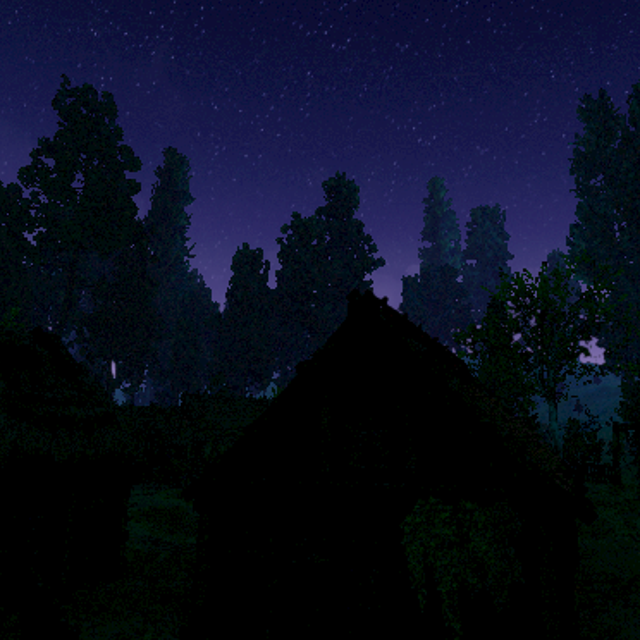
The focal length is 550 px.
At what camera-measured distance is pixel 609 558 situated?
2105 cm

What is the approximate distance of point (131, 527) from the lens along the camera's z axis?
24.9 metres

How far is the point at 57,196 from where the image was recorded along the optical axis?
80.8 m

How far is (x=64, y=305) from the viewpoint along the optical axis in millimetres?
82161
